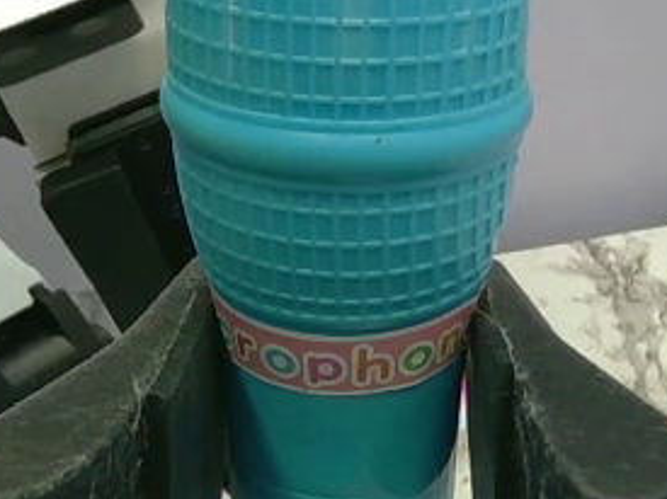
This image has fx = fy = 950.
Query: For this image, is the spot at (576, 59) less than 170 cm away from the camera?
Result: yes
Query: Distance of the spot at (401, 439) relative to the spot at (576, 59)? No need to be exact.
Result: 73 cm
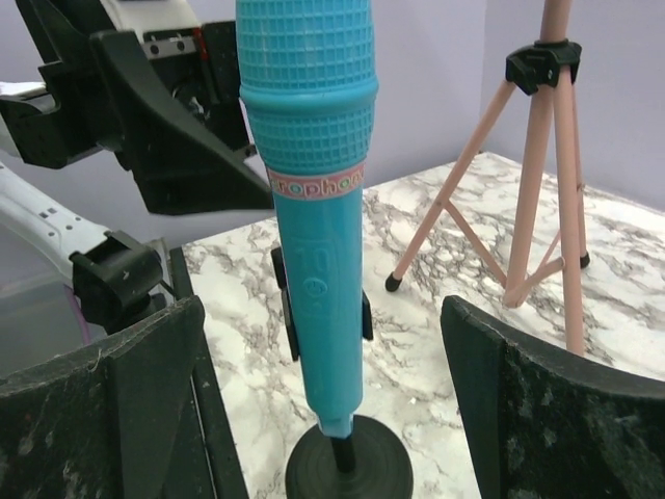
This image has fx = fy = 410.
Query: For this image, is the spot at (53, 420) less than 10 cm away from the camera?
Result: yes
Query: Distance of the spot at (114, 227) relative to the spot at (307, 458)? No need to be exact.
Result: 57 cm
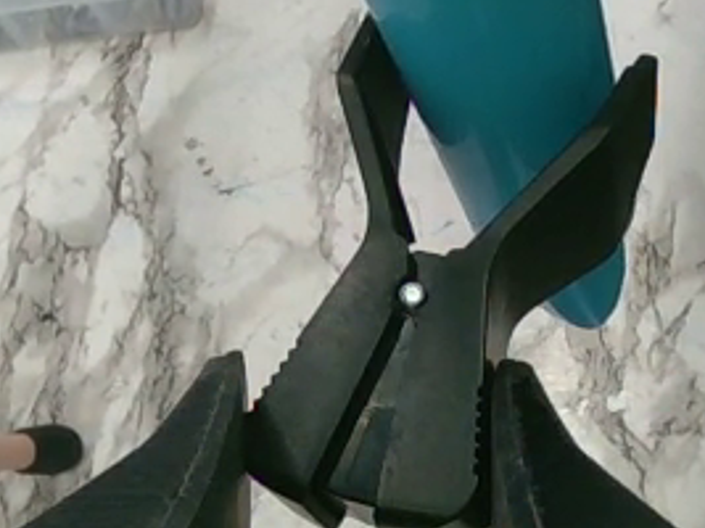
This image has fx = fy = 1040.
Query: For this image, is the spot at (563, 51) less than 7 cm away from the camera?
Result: no
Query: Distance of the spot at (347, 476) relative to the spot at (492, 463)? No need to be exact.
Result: 2 cm
